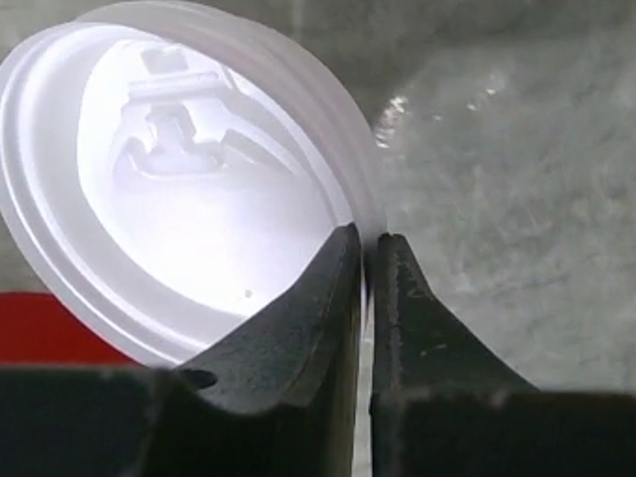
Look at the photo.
Operator: What distance is the spot at (419, 363) from the camera at? Tell me briefly.
Robot: The spot at (419, 363) sits about 83 millimeters away.
Operator: Quick check: how far is the spot at (577, 60) from the spot at (461, 380)? Tell me briefly.
Robot: About 138 millimeters.
Operator: Is the spot at (322, 98) set back farther from the camera than the spot at (554, 77)?
Robot: no
Operator: does the camera sit more than 100 millimeters from the spot at (461, 380)
Robot: no
Operator: In this picture, how far from the camera is the spot at (556, 111)? Tell me briefly.
Robot: That's 197 millimeters.
Operator: Report the depth value at the spot at (487, 8). Tell me briefly.
Robot: That's 184 millimeters.
